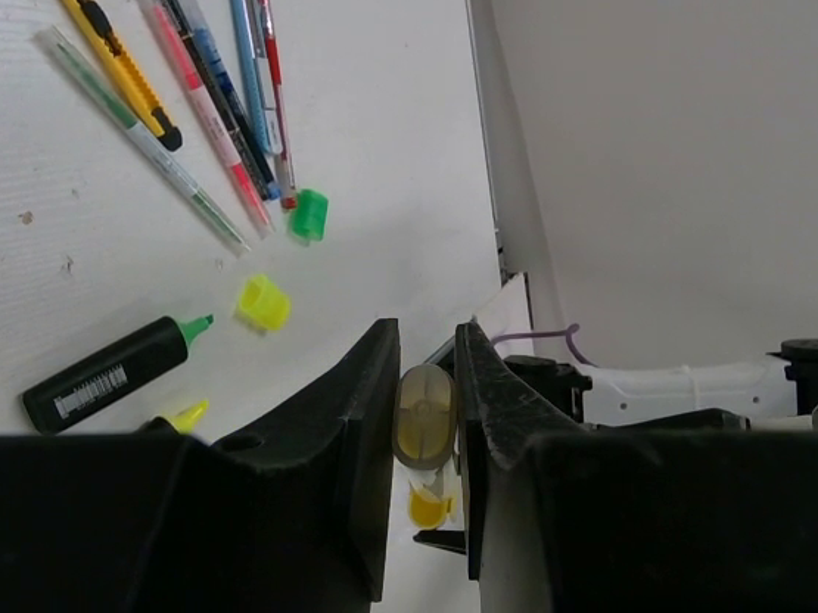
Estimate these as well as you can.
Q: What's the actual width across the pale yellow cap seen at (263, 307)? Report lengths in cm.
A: Approx. 3.4 centimeters.
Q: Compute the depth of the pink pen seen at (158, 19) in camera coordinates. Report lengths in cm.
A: Approx. 30.8 centimeters.
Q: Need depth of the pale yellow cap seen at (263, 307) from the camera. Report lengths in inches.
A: Approx. 14.4 inches.
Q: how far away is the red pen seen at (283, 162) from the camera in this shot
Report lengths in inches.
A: Approx. 15.5 inches.
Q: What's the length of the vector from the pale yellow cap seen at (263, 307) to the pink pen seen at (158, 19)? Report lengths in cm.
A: Approx. 17.3 centimeters.
